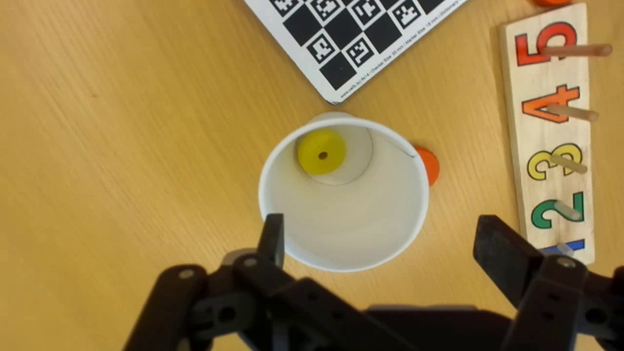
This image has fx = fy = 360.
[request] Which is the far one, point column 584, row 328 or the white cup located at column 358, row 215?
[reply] white cup located at column 358, row 215
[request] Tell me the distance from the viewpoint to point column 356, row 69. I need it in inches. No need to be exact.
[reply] 10
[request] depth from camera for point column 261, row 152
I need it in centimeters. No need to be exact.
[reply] 29
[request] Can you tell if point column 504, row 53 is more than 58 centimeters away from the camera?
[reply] no
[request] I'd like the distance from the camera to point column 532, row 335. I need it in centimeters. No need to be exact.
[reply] 8
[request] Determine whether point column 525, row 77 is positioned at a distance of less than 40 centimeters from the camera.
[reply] yes
